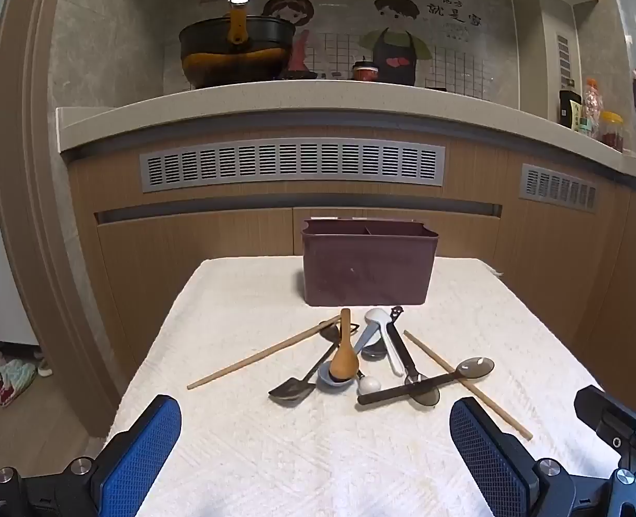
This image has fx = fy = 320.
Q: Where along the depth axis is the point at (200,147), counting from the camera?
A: Approximately 0.550 m.
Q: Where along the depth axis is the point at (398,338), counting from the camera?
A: Approximately 0.368 m.
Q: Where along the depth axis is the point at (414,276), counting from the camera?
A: Approximately 0.433 m.
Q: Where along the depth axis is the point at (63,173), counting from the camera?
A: Approximately 0.522 m.
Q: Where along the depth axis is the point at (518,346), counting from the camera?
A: Approximately 0.346 m.
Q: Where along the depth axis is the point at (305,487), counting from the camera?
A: Approximately 0.191 m.
